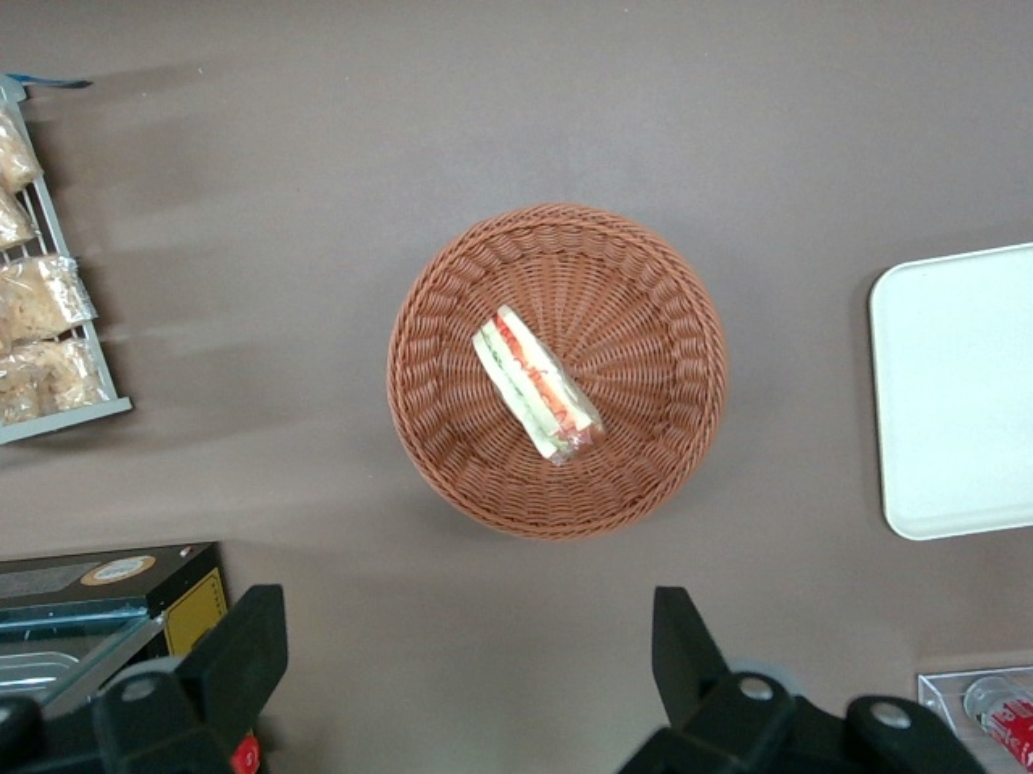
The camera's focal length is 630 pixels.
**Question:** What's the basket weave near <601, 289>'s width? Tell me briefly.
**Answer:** Somewhere near 11.5 inches.

